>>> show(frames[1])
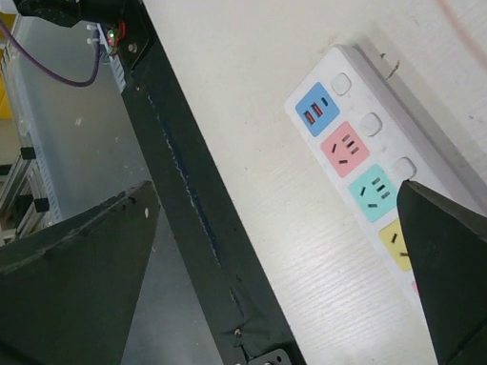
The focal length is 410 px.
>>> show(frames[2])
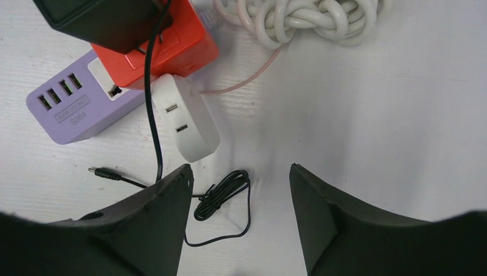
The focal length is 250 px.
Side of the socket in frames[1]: right.
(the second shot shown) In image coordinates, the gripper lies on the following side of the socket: right.
